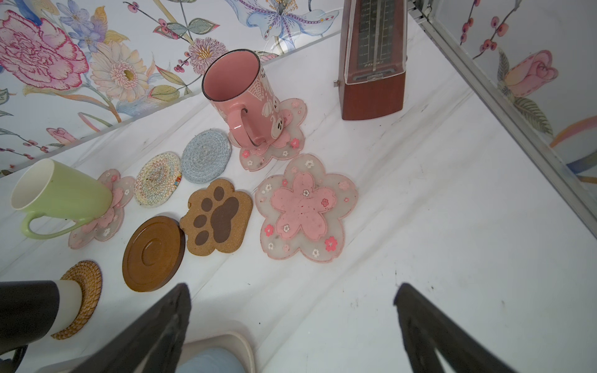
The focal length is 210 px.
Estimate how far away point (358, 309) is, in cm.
24.3
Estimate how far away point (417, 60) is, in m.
0.354
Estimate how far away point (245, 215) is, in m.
0.322
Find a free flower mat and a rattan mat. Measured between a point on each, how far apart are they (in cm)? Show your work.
Free flower mat: pixel (305, 207), depth: about 30.5 cm
Rattan mat: pixel (85, 291), depth: about 34.4 cm
Difference across the image: about 38.5 cm
Depth difference = 34.4 - 30.5 = 3.9 cm
Total distance = sqrt(difference across the image^2 + depth difference^2) = sqrt(38.5^2 + 3.9^2) = 38.7 cm
